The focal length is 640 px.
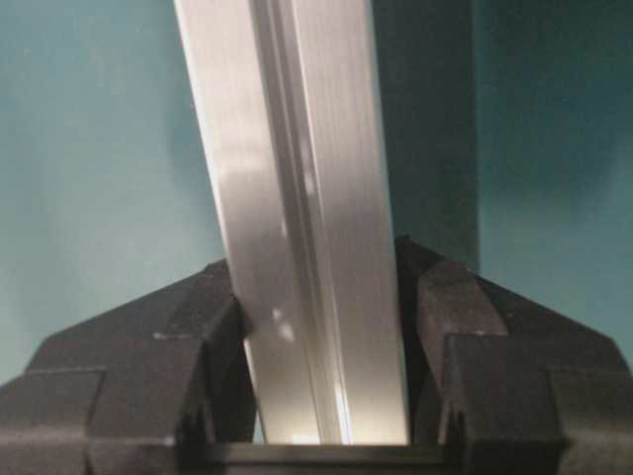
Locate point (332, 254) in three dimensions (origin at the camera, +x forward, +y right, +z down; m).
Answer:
(0.114, 0.004, 0.001)

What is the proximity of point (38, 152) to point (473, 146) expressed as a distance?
0.117 metres

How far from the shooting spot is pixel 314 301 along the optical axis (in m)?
0.121

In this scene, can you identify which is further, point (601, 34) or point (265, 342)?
point (601, 34)

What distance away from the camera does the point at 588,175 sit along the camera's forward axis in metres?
0.169

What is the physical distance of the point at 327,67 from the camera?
4.08 inches

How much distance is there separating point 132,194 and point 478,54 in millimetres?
99

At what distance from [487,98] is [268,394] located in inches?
3.66

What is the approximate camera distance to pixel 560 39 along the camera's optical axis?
157mm

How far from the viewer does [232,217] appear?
0.368ft

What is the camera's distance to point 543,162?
168mm

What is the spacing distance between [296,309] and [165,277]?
0.083m

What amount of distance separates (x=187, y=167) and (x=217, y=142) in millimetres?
70

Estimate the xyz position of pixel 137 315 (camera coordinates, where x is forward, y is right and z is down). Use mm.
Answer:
(101, -28, 11)

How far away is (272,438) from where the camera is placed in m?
0.128

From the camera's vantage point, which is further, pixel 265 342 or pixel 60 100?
pixel 60 100

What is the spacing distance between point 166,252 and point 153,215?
12 millimetres

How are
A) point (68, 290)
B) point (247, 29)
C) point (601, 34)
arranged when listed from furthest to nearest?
point (68, 290) → point (601, 34) → point (247, 29)

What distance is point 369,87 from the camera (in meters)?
0.104

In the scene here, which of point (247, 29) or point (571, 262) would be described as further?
point (571, 262)

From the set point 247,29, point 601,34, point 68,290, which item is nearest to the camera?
point 247,29

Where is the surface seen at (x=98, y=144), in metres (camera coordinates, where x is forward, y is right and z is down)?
(0.175, -0.058, -0.028)

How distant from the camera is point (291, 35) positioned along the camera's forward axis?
0.342 feet
